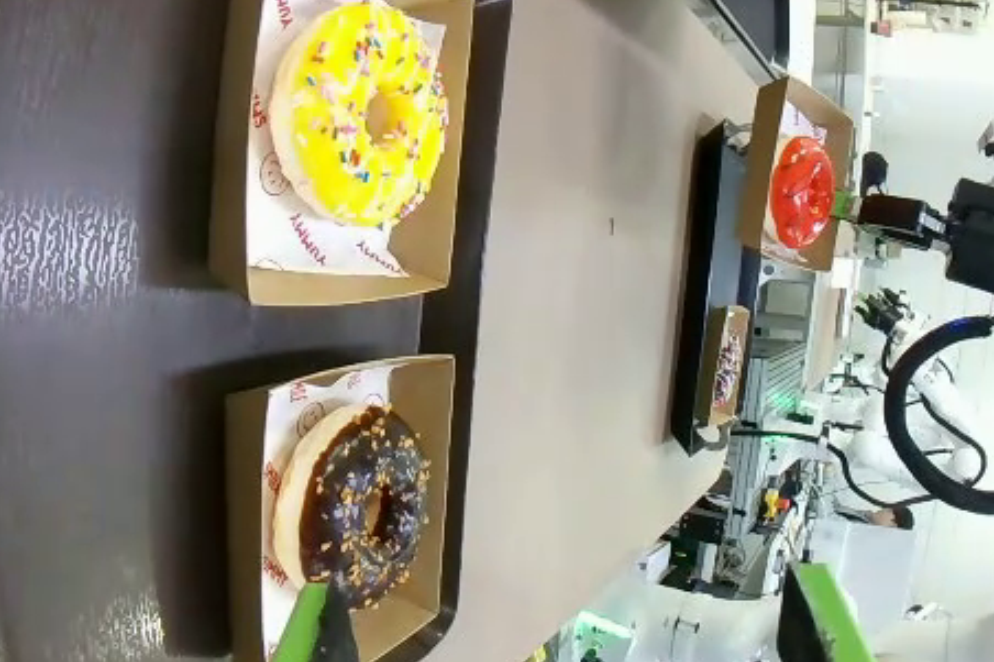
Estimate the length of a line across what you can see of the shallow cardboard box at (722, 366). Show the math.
True span ≈ 14.1 cm
Edges: (713, 426), (732, 306)
Apparent span = √((732 - 713)² + (426 - 306)²) = 121 px
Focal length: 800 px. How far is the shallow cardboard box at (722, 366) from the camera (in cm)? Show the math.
Distance = focal length · true span / apparent span = 800 · 14.1 / 121 = 93.2 cm
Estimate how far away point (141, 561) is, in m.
0.261
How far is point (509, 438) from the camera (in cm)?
53.6
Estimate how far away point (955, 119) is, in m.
4.079
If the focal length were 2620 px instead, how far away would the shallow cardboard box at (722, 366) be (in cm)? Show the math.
Distance = focal length · true span / apparent span = 2620 · 14.1 / 121 = 305.3 cm
